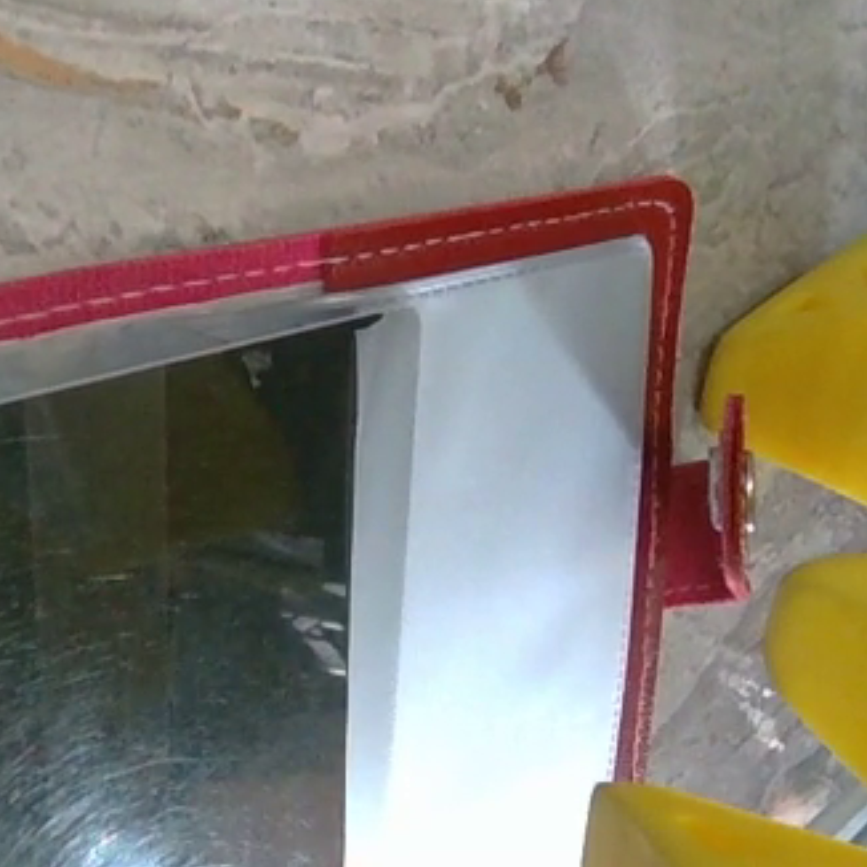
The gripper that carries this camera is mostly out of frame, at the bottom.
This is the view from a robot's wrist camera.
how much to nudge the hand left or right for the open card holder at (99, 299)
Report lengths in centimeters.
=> I'd say 1.8 cm to the left.
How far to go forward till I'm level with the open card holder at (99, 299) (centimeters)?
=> Approximately 1.7 cm.
